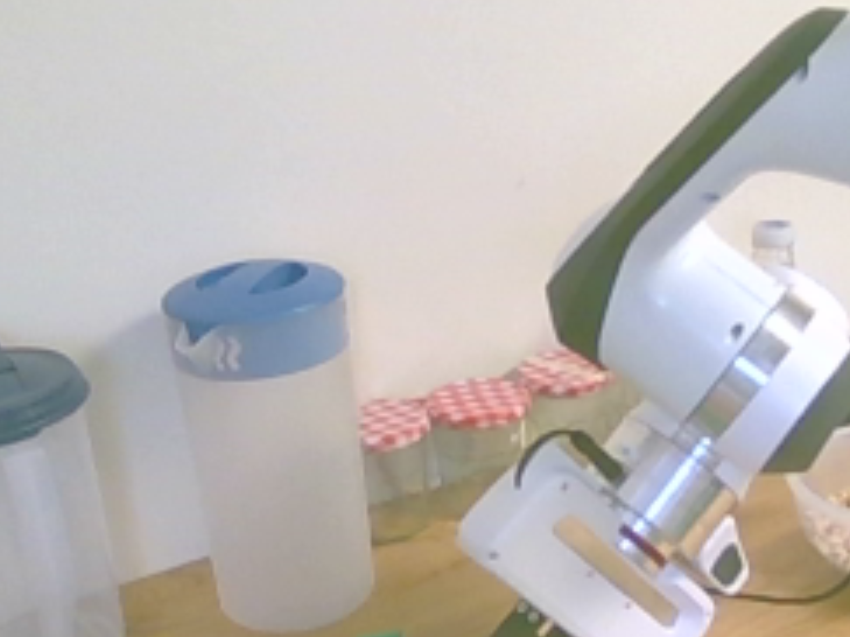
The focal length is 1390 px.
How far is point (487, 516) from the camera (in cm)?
78.9
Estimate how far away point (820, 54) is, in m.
0.60
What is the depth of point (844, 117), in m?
0.59
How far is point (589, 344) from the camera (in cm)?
76.1
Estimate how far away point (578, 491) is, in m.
0.79
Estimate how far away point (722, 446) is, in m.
0.76
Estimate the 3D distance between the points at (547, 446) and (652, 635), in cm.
16.0
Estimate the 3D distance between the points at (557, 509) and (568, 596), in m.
0.06
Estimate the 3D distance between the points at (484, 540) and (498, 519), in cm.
1.4
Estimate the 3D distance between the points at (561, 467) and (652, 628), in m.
0.14
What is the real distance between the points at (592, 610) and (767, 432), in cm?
16.9
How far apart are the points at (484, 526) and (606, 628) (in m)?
0.12
